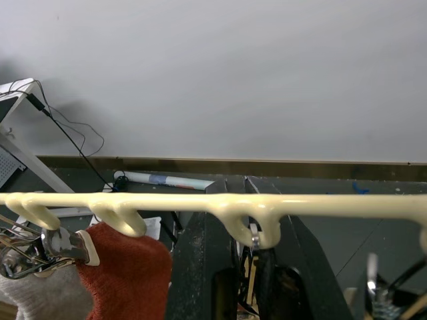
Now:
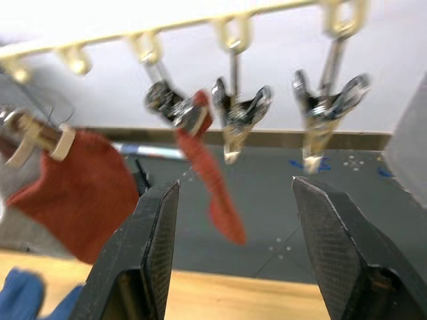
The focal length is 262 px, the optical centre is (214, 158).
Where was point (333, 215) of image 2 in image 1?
on the gripper
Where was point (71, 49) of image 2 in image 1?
moved
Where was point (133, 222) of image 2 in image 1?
on the gripper
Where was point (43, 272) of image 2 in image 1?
out of view
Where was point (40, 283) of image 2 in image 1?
out of view
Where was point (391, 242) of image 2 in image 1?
on the gripper
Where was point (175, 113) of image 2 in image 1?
moved
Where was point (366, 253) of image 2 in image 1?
on the gripper
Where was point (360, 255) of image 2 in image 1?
on the gripper
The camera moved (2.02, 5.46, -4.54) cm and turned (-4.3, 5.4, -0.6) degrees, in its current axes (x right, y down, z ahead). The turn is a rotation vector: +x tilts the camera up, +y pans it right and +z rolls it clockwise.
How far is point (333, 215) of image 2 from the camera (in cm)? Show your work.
Same point in image 1: it moves with the camera, so can't triangulate
Depth ≈ 7.2 cm
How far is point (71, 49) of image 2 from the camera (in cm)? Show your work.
Same point in image 1: it moved, so can't triangulate
Depth ≈ 18.7 cm
